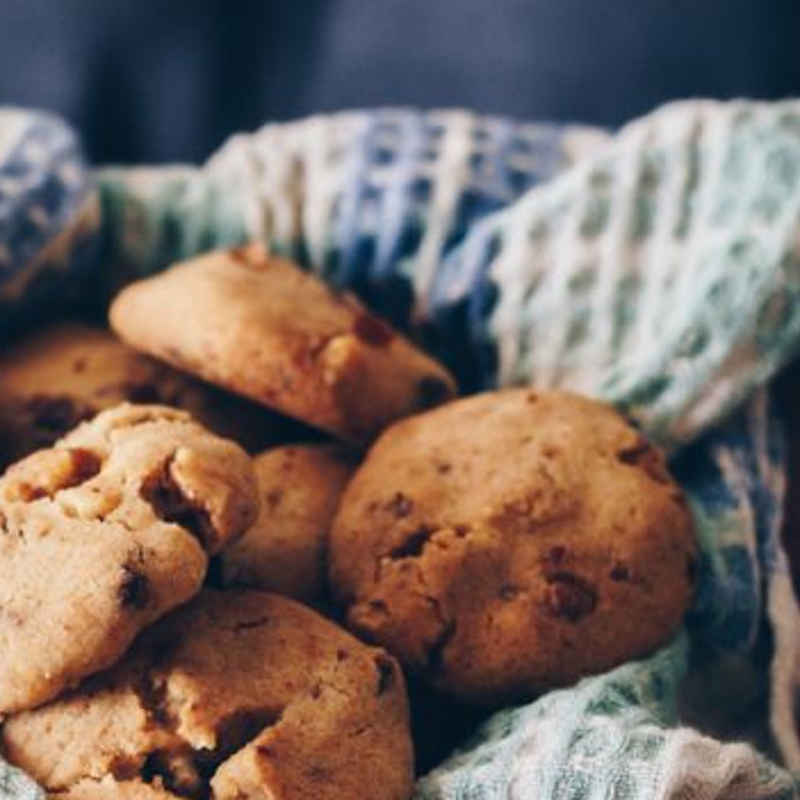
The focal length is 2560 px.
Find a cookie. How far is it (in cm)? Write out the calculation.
Position in the image: (233, 757)
Edge pixels: (14, 762), (406, 748)
Size in the image = √((406 - 14)² + (762 - 748)²) = 392 px
Real size ≈ 6.3 cm
Distance from the camera = focal length × real size / size in the image = 2560 × 6.3 / 392 = 41.1 cm
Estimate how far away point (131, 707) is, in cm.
41.1
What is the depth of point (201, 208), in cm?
50.5
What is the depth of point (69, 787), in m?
0.408
